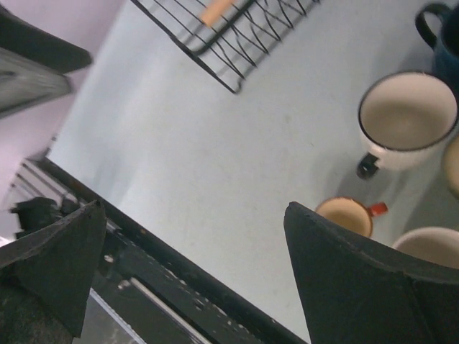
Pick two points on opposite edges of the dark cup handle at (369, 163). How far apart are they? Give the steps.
Physical size ≈ 2.7 cm
Opposite edges: (362, 178), (374, 155)
Size in pixels = √((374 - 362)² + (178 - 155)²) = 26 px
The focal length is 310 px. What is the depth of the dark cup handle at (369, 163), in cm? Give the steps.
Distance = focal length × physical size / size in pixels = 310 × 2.7 / 26 = 32.2 cm
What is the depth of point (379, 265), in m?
0.075
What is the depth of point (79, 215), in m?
0.121
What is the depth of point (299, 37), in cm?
49.6
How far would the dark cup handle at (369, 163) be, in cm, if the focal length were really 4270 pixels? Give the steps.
Distance = focal length × physical size / size in pixels = 4270 × 2.7 / 26 = 443.4 cm
